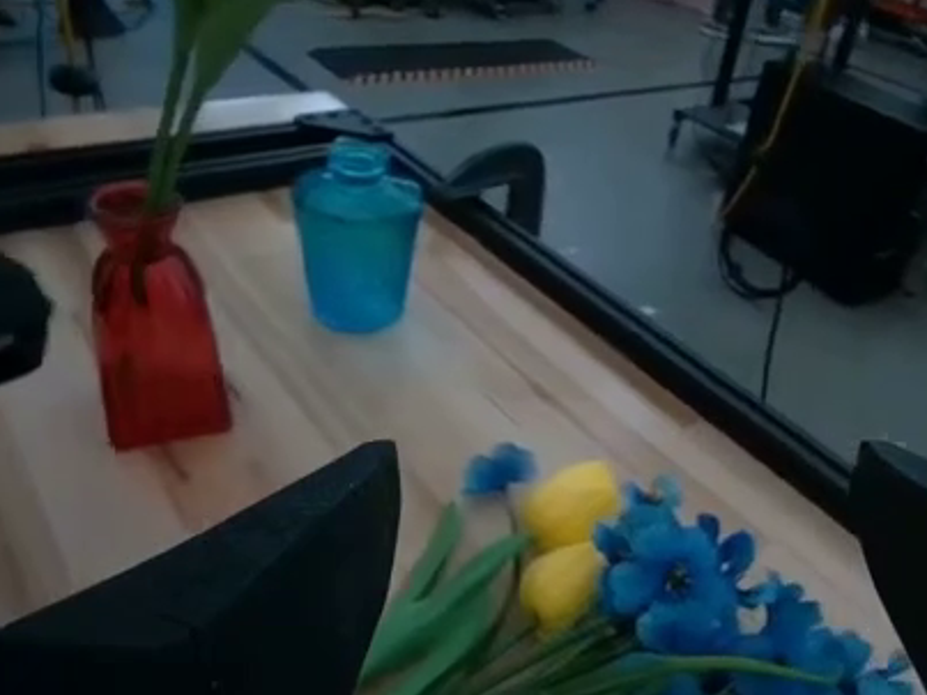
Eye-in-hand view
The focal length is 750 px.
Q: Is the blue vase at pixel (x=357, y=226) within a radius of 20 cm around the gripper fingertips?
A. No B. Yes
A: A. No
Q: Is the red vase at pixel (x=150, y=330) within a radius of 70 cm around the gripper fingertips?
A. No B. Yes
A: B. Yes
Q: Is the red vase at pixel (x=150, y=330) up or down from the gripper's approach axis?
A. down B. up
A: A. down
